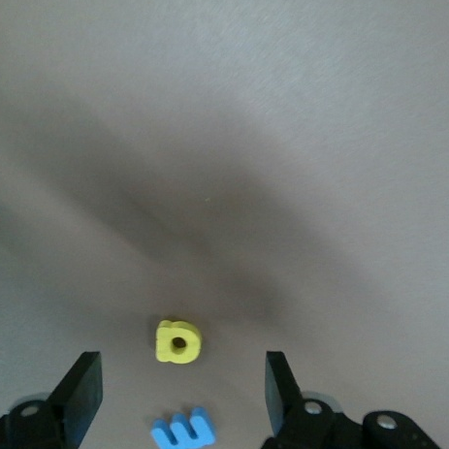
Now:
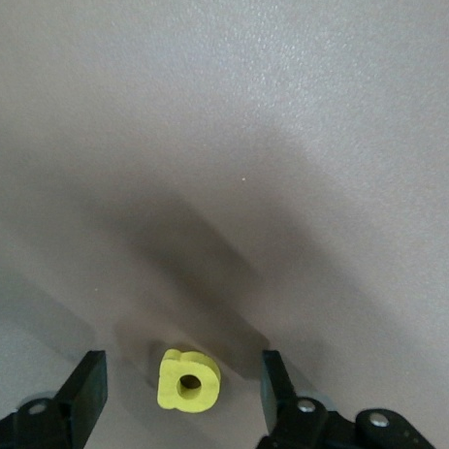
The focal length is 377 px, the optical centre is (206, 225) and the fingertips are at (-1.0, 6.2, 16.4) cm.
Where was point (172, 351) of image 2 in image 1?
[164, 321]
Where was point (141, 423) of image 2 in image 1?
[145, 373]
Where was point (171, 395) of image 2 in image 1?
[165, 352]
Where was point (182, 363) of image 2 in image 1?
[173, 329]
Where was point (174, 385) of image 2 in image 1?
[167, 345]
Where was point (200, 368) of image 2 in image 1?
[186, 332]
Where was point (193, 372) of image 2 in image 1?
[181, 335]
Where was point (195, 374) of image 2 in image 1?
[182, 337]
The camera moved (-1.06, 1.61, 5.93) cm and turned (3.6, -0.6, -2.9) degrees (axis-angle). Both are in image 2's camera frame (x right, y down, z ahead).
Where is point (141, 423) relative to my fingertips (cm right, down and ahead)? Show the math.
In image 1: (145, 373)
Lens distortion: small
With the camera's turn undone = (145, 373) rotated by (-3.6, 0.6, 2.9) degrees = (139, 397)
Parallax in y = 397 - 423 = -26 px
Pixels from centre = 397 - 225 = 172 px
Depth = (focal length × move down - pixels from centre × move ahead) / parallax = (377 × 1.61 - 172 × 5.93) / (-26) = (606.97 - 1019.96) / (-26) = -412.99 / (-26) = 15.9 cm
Right of the camera = (x - centre x) × depth / focal length = (141 - 206) × 15.9 / 377 = -2.7 cm
Down from the camera = (y - centre y) × depth / focal length = (423 - 225) × 15.9 / 377 = 8.4 cm
Offset = (right, down, depth) - fingertips = (-2.7, 8.4, 15.9) - (-1.0, 6.2, 16.4) = (-1.7, 2.2, -0.5) cm
If I closed now, would that point be between the fingertips? no
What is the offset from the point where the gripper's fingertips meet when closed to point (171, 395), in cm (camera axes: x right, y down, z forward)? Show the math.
In image 1: (165, 352)
Lens distortion: small
With the camera's turn undone = (165, 352) rotated by (-3.6, 0.6, 2.9) degrees = (161, 377)
Parallax in y = 377 - 395 = -18 px
Pixels from centre = 377 - 225 = 152 px
Depth = (focal length × move down - pixels from centre × move ahead) / parallax = (377 × 1.61 - 152 × 5.93) / (-18) = (606.97 - 901.36) / (-18) = -294.39 / (-18) = 16.4 cm
Right of the camera = (x - centre x) × depth / focal length = (171 - 206) × 16.4 / 377 = -1.5 cm
Down from the camera = (y - centre y) × depth / focal length = (395 - 225) × 16.4 / 377 = 7.4 cm
Offset = (right, down, depth) - fingertips = (-1.5, 7.4, 16.4) - (-1.0, 6.2, 16.4) = (-0.5, 1.2, 0.0) cm
If I closed now, would that point be between the fingertips? maybe
